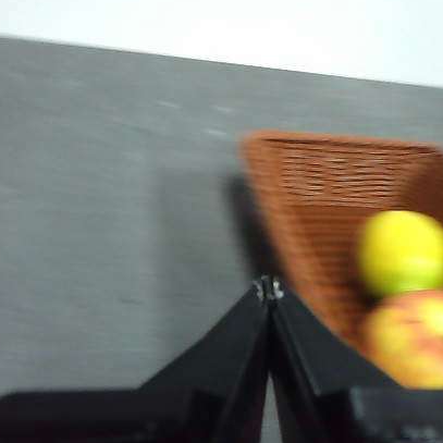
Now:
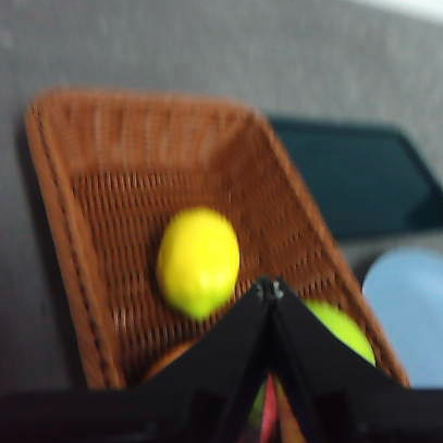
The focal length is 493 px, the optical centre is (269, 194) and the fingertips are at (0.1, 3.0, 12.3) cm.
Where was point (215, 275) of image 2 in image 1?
[420, 255]
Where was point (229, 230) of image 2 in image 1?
[427, 226]
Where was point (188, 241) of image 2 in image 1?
[386, 229]
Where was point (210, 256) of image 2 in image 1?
[412, 241]
